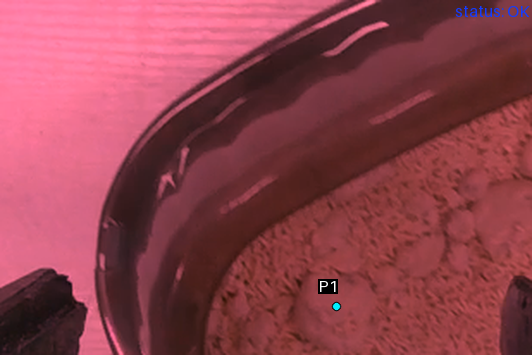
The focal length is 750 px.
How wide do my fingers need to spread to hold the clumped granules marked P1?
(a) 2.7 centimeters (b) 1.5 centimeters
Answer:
(a)
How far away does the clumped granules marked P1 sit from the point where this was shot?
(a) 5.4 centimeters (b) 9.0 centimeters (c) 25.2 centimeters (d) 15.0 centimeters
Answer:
(c)
